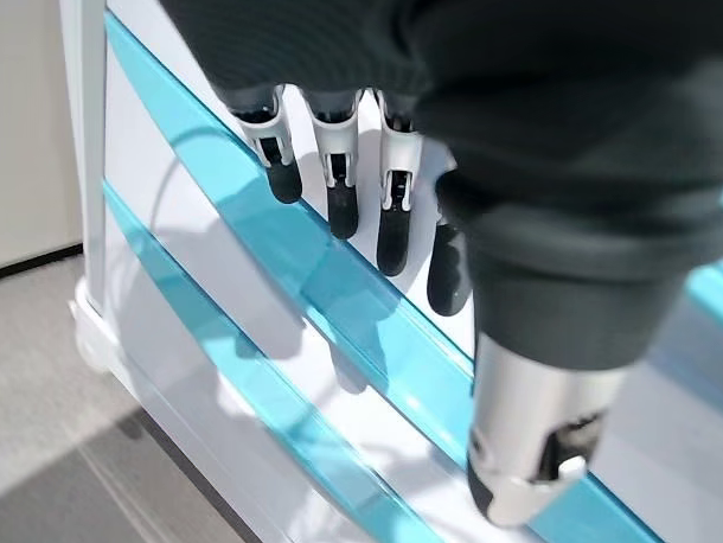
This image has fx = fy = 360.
Q: The spot at [26, 211] — depth?
A) 121.6 inches
B) 38.0 inches
C) 21.2 inches
D) 67.9 inches
A: C)
Q: Depth of the spot at [38, 313] from the viewer?
A) 2.3 inches
B) 10.1 inches
C) 21.2 inches
D) 4.8 inches
A: C)
Q: If I drew a straight line from the spot at [132, 441] to the spot at [27, 103], how long would it be?
A) 17.4 inches
B) 12.2 inches
A: A)
